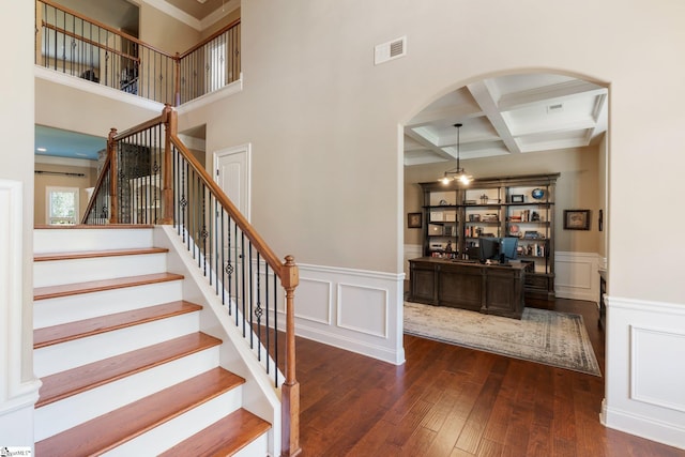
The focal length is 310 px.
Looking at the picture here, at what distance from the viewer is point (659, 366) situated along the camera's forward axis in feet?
6.83

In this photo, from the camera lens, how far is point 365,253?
3.41 m

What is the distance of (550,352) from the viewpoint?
3.44 meters

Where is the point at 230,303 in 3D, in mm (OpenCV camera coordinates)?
(-816, 547, 2289)

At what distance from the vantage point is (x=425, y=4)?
301cm

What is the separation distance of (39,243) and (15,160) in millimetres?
1642

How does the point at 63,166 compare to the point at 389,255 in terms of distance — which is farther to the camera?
the point at 63,166

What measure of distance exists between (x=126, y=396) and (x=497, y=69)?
3.48 m

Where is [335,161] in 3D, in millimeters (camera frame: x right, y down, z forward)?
(-80, -774, 3598)

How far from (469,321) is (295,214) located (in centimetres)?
288

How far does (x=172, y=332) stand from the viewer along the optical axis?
6.98ft

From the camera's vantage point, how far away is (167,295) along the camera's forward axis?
2352mm

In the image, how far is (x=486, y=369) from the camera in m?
3.05

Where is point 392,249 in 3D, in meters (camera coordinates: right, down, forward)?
(0.51, 0.22, 3.23)

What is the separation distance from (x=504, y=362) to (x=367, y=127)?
282 cm

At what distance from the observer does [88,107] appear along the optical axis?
5.24 m

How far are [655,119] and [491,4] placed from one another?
155cm

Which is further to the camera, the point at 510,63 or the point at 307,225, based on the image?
the point at 307,225

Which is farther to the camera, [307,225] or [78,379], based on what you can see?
[307,225]

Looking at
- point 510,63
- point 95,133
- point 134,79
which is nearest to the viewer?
point 510,63

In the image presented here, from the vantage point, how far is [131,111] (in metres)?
5.75

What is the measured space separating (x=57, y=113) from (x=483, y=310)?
24.1 feet

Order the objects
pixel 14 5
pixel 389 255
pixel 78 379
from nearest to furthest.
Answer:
pixel 14 5 < pixel 78 379 < pixel 389 255
